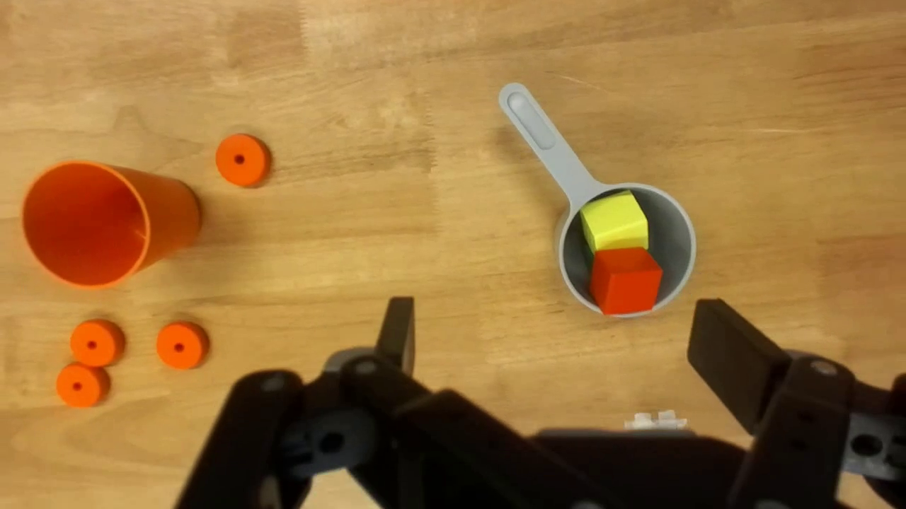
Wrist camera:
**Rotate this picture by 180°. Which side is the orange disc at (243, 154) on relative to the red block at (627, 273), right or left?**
Right

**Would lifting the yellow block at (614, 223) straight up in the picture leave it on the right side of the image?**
Yes

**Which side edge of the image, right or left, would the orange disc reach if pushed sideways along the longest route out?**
Right

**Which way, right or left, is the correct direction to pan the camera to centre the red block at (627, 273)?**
Right

